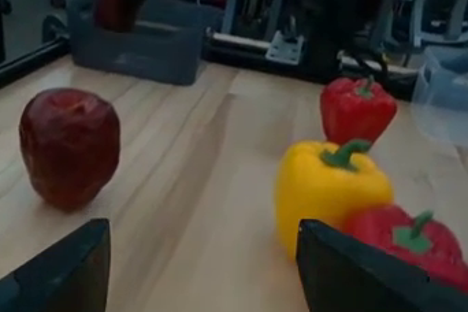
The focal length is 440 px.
Along the tool axis, the red pepper at (x=356, y=106) sits beyond the tool tip by 0.326 m.
Relative to the end effector, the yellow pepper at (x=333, y=184) falls on the right.
In camera coordinates, the yellow pepper at (x=333, y=184) has a depth of 0.273 m.
Counting only the direction the gripper points, the apple at (x=71, y=127) is ahead of the jaw tips by 0.189 m.
